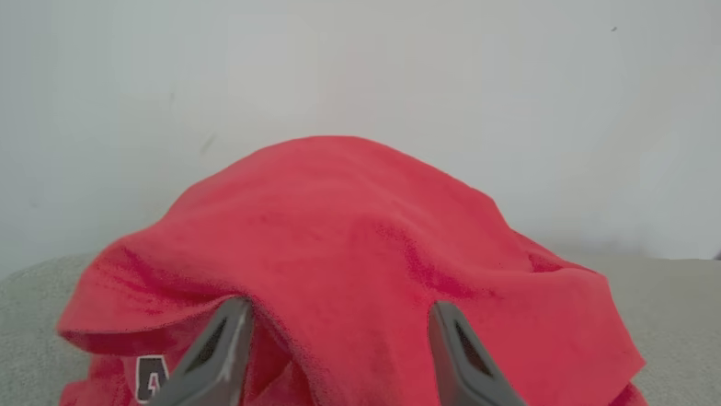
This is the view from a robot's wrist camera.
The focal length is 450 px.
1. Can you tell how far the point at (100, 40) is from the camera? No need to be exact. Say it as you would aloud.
Thirty centimetres.
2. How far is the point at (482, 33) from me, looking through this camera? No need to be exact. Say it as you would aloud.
Forty-one centimetres.
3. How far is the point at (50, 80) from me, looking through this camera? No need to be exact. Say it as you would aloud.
Thirty centimetres.
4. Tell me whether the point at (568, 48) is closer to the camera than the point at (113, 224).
No.
